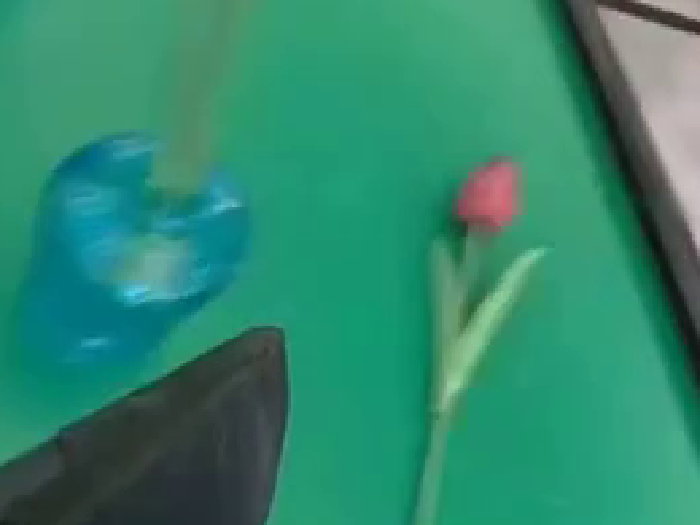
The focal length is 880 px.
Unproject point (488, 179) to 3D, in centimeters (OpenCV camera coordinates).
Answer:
(7.7, -4.6, 47.9)

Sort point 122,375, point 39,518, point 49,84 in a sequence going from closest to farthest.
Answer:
1. point 39,518
2. point 122,375
3. point 49,84

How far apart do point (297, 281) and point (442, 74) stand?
196mm

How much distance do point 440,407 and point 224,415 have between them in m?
0.347

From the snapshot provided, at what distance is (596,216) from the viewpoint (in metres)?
0.553

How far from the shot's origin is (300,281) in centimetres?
42.8

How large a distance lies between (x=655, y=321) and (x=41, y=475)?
0.509 metres

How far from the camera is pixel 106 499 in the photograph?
68 millimetres

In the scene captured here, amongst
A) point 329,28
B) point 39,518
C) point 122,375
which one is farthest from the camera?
point 329,28

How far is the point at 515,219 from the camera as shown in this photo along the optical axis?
51.8 cm

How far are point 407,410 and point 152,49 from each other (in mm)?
221

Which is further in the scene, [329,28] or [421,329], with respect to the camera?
[329,28]

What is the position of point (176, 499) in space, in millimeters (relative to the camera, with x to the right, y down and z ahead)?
(-14, 20, 77)

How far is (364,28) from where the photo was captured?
0.536 metres

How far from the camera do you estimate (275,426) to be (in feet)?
0.333

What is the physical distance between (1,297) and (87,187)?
0.086 metres

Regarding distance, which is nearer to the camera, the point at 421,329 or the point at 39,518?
the point at 39,518

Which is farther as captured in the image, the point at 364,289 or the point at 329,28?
the point at 329,28

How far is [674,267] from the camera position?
54.9 centimetres

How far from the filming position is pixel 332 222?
45.4 centimetres

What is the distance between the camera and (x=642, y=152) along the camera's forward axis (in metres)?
0.589

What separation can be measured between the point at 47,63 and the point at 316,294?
164 mm

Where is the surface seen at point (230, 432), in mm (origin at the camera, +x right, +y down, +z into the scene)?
(-11, 16, 88)
